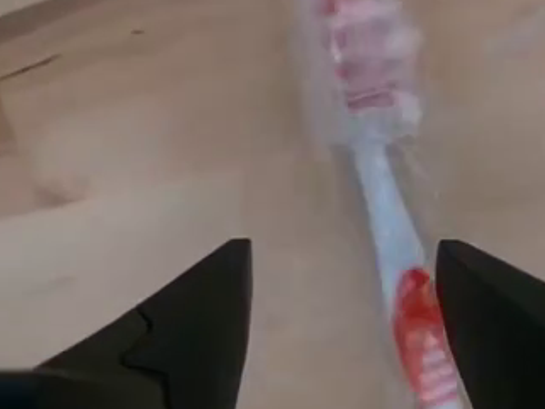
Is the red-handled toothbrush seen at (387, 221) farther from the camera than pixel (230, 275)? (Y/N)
Y
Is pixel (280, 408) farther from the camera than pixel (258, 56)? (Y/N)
Y
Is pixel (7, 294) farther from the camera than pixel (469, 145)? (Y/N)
Y
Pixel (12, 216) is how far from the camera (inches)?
~5.6 inches
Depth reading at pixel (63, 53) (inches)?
~5.0 inches
